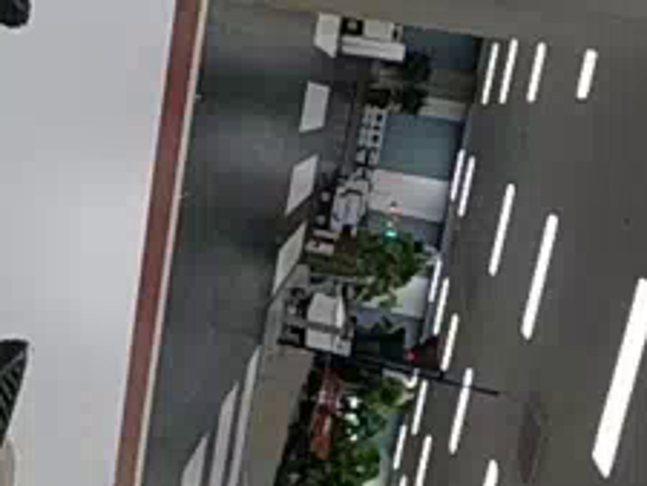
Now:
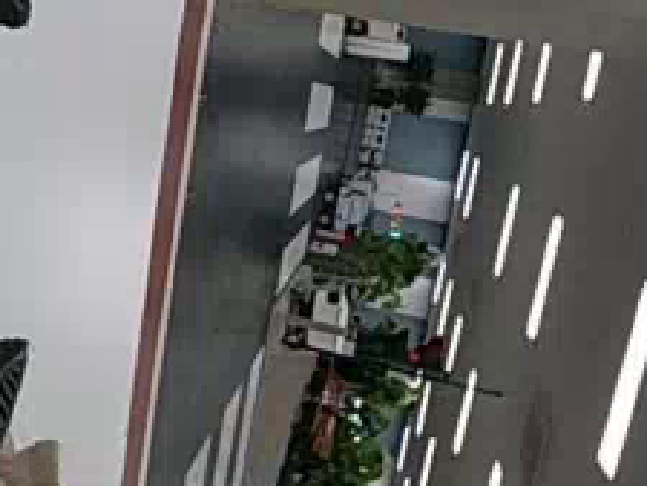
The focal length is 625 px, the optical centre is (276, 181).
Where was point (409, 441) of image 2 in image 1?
[406, 439]
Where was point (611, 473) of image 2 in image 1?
[606, 470]
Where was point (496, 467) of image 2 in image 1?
[492, 465]
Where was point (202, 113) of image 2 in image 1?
[198, 113]
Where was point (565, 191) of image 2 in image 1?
[560, 189]
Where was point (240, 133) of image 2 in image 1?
[238, 133]
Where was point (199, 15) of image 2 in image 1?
[193, 15]
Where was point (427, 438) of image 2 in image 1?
[423, 436]
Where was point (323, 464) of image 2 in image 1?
[320, 464]
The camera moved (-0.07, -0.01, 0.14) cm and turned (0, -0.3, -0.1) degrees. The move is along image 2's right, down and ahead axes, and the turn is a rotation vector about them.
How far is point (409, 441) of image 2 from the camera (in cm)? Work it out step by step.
Match in image 1: (406, 439)
Lens distortion: small
With the camera's turn undone = (406, 439) rotated by (0, 0.3, 0.1) degrees = (409, 440)
Disparity in y = 440 - 441 = -1 px, too small to triangulate
Depth by eye ≈ 1175.9 cm
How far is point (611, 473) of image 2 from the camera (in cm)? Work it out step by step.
Match in image 1: (606, 470)
Lens distortion: small
With the camera's turn undone = (606, 470) rotated by (0, 0.3, 0.1) degrees = (610, 471)
Disparity in y = 471 - 473 = -2 px, too small to triangulate
Depth by eye ≈ 374.0 cm
